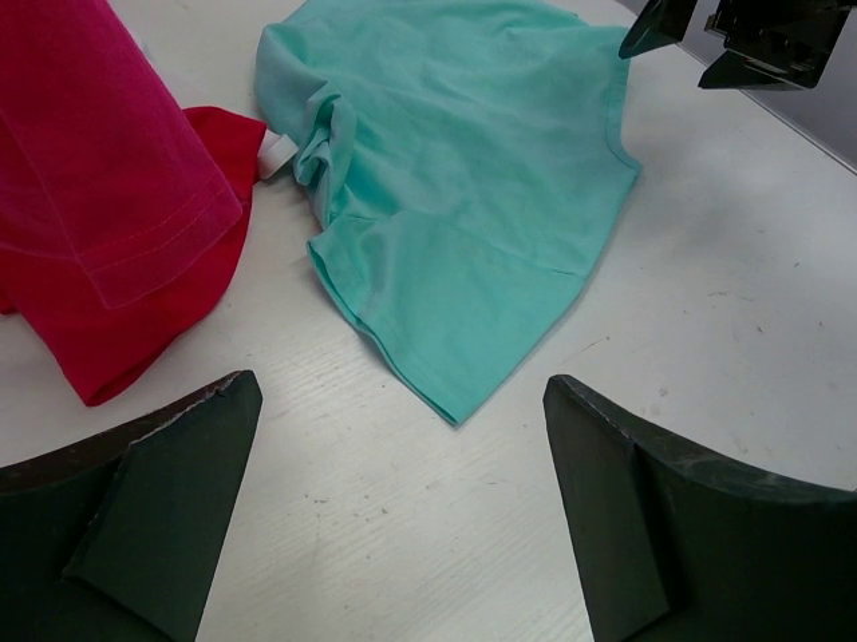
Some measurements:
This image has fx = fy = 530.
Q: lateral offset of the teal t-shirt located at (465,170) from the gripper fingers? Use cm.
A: 3.9 to the right
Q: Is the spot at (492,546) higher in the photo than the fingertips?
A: no
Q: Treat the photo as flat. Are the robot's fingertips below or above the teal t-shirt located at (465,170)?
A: below
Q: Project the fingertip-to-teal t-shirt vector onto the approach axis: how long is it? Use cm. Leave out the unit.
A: 26.6
